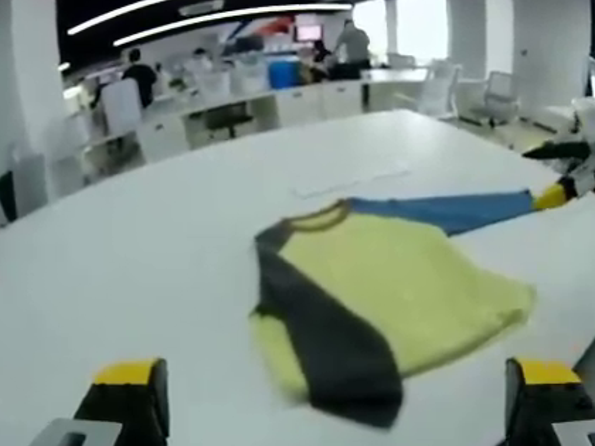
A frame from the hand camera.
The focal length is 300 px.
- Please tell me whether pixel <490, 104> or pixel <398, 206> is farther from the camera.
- Pixel <490, 104>.
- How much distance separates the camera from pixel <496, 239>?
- 44.7 cm.
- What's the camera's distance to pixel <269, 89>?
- 239.2 cm.
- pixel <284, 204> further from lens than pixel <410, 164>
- No.
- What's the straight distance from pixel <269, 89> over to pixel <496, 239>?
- 234.3 cm.
